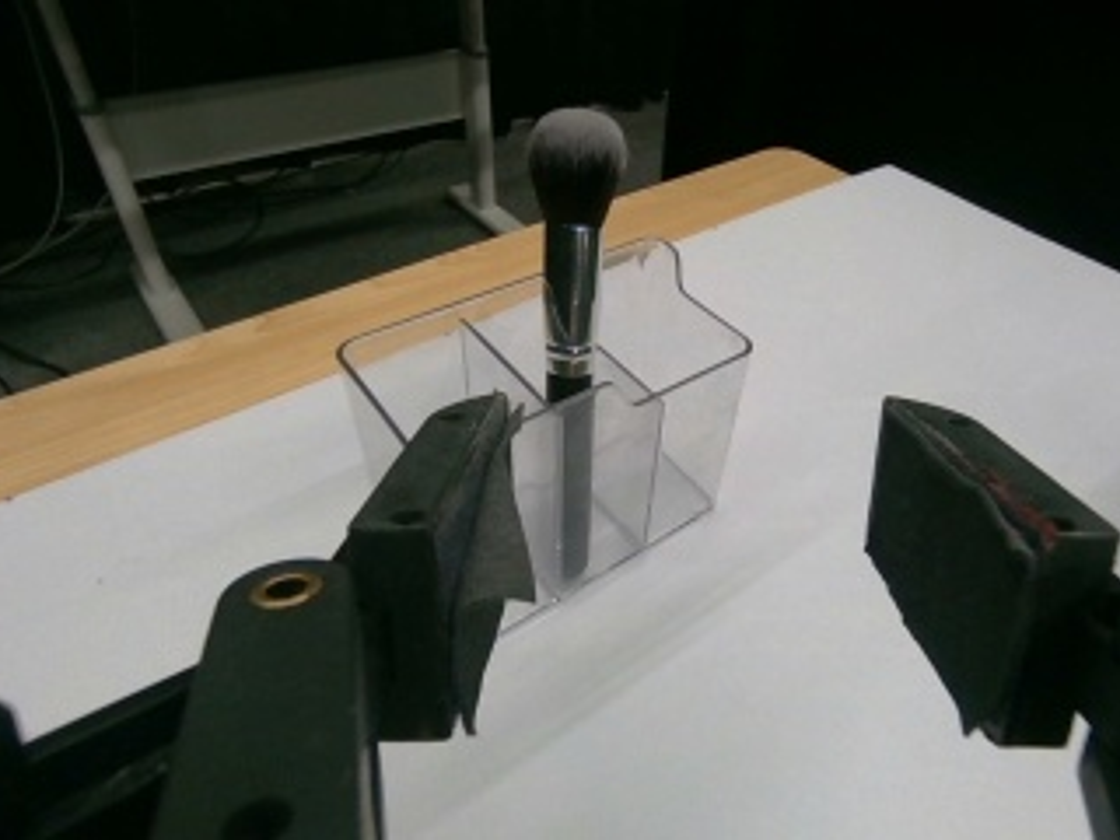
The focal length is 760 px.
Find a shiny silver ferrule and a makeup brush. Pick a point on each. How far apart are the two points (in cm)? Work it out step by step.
Shiny silver ferrule: at (572, 239), depth ~ 24.7 cm
Makeup brush: at (575, 148), depth ~ 23.3 cm
Gap in the image plane ~ 2.5 cm
Depth gap = 24.7 - 23.3 = 1.4 cm
Total distance = sqrt(gap in the image plane**2 + depth gap**2) = sqrt(2.5**2 + 1.4**2) = 2.9 cm
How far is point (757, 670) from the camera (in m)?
0.272
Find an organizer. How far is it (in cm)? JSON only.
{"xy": [456, 355], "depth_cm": 25.6}
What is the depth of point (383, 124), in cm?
160.5
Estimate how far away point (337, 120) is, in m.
1.531
